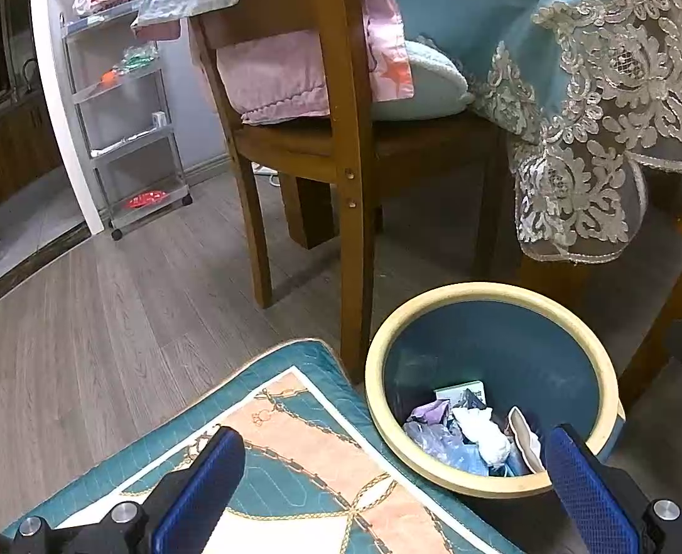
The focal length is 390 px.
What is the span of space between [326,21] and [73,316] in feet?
3.447

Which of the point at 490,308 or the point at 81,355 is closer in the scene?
the point at 490,308

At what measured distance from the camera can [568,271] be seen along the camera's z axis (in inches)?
16.51

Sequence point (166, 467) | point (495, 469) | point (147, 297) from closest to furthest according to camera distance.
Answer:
point (166, 467) → point (495, 469) → point (147, 297)

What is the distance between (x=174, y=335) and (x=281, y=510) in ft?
2.093

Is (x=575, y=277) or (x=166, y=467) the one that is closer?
(x=166, y=467)

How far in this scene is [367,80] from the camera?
0.376 metres

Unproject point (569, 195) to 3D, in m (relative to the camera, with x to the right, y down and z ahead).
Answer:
(0.243, -0.097, 0.363)

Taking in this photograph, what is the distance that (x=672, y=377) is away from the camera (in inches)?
22.07

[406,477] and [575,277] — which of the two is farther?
[575,277]

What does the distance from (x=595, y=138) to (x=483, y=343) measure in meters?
0.294

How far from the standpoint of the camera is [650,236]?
0.975m

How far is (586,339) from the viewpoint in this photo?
1.171ft

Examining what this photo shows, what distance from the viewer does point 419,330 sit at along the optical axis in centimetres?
44.0

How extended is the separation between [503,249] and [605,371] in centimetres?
64.2

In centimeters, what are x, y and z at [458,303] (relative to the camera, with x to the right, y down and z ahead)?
(13.8, 3.0, 44.3)

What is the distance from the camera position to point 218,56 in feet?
1.757

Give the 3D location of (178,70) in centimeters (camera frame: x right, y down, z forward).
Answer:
(-65.9, -82.5, 127.6)

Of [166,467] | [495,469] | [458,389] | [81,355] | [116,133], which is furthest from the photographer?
[116,133]

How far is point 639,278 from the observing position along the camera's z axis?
816mm

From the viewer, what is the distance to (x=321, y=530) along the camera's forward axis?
10.65 inches

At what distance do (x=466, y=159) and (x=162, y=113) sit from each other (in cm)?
113.7

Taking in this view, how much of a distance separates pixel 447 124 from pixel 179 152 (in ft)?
4.311
